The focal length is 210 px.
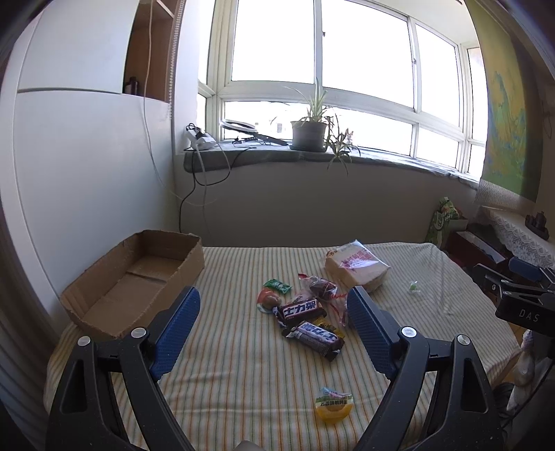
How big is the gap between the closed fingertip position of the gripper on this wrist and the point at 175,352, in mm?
73

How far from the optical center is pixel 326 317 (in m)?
0.30

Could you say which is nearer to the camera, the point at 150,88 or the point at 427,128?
the point at 150,88

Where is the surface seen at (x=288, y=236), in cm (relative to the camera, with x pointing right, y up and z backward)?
(6.0, -2.4, -83.1)

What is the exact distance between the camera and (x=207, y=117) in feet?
4.10

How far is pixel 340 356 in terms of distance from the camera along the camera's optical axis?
0.23 metres

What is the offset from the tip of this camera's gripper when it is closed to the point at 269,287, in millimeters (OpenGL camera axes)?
(-7, -64, -232)

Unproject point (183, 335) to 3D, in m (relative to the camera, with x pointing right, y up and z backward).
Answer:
(-0.041, -0.049, -0.084)

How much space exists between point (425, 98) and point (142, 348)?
2149 mm

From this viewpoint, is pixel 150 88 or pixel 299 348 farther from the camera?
pixel 150 88

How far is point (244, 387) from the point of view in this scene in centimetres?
19.4

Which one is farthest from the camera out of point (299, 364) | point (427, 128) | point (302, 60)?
point (427, 128)

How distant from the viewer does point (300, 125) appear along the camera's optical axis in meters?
0.71

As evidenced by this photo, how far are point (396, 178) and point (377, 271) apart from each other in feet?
2.00

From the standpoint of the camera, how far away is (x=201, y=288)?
355mm

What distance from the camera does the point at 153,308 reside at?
0.754 feet

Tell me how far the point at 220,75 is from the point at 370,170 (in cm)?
118.6

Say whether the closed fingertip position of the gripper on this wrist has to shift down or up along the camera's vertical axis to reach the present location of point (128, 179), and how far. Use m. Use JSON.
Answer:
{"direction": "up", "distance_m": 0.163}

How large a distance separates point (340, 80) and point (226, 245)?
55.48 inches

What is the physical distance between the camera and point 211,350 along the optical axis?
237mm

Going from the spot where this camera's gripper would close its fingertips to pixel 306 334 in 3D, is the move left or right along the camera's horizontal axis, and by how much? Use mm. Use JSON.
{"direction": "right", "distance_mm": 43}

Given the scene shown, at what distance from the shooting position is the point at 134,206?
0.48 m

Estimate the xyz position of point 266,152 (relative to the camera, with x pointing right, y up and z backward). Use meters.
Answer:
(-0.024, 0.275, -0.715)

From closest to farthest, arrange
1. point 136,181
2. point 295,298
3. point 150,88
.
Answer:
point 295,298 → point 136,181 → point 150,88

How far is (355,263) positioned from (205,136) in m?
0.72

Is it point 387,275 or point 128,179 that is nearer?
point 387,275

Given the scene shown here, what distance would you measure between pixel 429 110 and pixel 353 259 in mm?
1870
